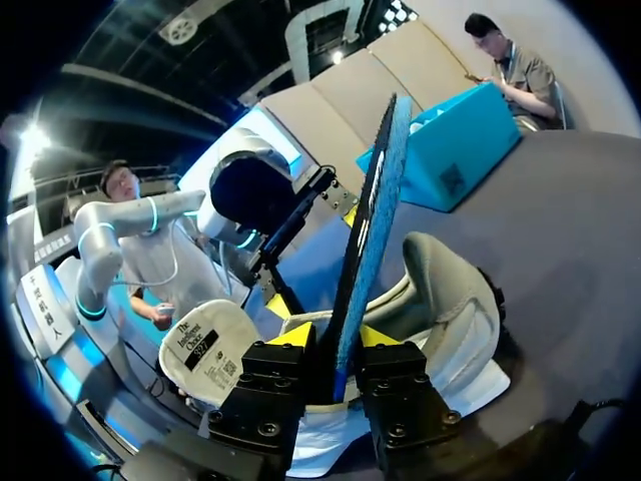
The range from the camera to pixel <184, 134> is twelve feet.
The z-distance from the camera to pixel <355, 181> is six feet.
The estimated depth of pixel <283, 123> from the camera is five feet.
